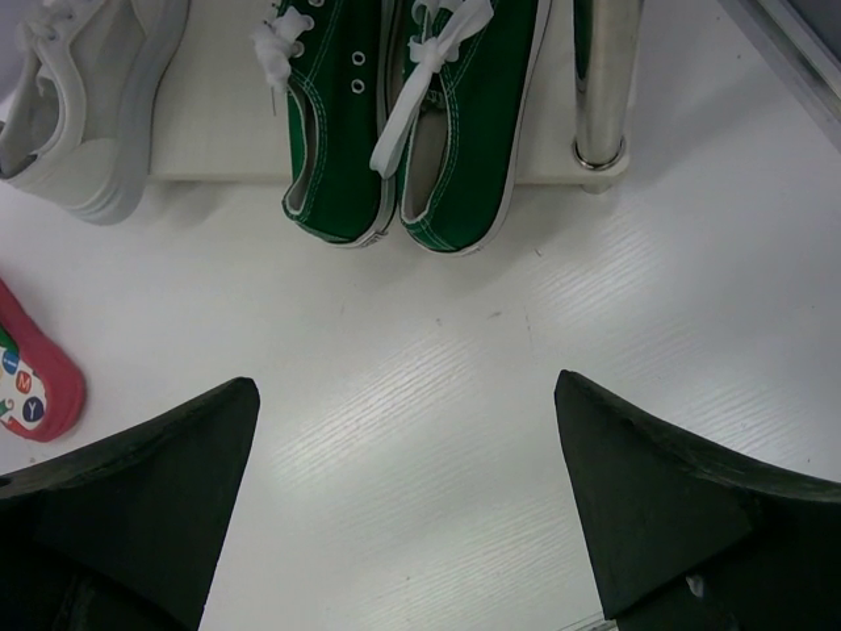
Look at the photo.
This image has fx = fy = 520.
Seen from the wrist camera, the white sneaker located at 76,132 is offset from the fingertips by 9 in left.
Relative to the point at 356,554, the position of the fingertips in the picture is higher.
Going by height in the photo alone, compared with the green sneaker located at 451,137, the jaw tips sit lower.
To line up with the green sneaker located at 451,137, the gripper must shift right.
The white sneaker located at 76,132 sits 14 in from the camera.
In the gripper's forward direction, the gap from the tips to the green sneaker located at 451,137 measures 7 in.
